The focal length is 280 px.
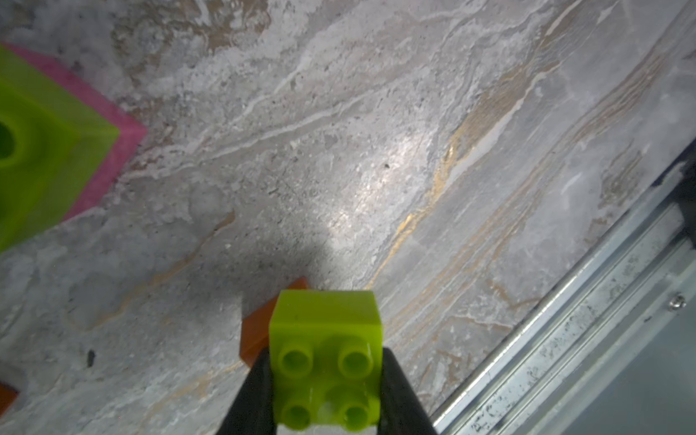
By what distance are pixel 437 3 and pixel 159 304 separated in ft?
0.481

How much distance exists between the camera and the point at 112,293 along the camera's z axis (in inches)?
3.75

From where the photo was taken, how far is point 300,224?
109 mm

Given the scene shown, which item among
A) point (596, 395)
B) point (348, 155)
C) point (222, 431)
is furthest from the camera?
point (596, 395)

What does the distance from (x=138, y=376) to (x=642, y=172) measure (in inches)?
10.08

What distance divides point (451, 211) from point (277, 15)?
100 mm

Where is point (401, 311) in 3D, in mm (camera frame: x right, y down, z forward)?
(25, 41, 137)

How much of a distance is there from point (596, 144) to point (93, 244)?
217 millimetres

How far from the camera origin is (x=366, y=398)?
0.265ft

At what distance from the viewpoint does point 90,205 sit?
0.267 ft

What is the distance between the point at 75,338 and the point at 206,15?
115 mm

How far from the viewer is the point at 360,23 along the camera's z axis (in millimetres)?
95

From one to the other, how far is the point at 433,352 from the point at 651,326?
157mm

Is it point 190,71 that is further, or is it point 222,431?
point 190,71

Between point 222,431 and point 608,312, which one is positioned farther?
point 608,312

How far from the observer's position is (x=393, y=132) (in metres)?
0.110

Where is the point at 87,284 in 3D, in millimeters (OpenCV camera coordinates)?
(-91, 22, 92)

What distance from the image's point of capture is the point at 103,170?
73mm

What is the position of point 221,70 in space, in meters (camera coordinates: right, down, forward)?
(-0.041, -0.045, 0.086)

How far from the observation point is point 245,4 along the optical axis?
0.084m

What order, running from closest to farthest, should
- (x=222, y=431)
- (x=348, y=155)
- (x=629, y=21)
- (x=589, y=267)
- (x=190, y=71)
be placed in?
(x=222, y=431)
(x=190, y=71)
(x=348, y=155)
(x=629, y=21)
(x=589, y=267)

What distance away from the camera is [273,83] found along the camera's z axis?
0.092 meters

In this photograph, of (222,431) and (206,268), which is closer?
(222,431)
